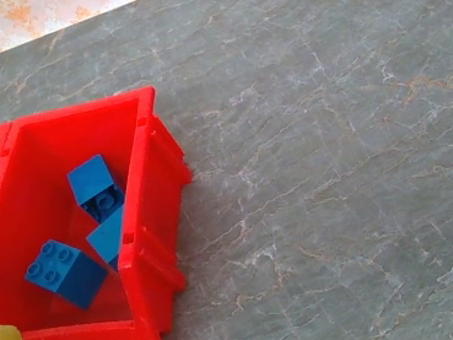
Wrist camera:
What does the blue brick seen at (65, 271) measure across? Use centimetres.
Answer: 3.1 cm.
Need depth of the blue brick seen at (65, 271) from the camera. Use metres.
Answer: 0.324 m.
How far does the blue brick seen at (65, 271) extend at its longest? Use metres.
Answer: 0.048 m.
